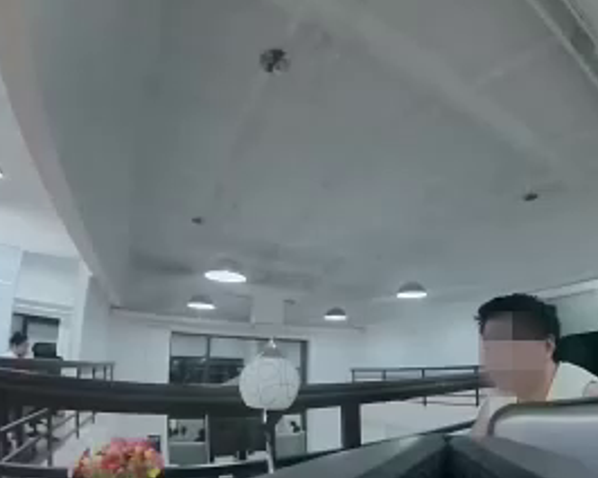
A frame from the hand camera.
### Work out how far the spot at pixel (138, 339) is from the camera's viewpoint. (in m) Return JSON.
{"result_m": 6.54}

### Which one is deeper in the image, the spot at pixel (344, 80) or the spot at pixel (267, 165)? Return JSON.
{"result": "spot at pixel (267, 165)"}

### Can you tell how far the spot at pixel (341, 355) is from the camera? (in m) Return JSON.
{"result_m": 6.45}

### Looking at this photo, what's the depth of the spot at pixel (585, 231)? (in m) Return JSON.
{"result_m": 3.53}

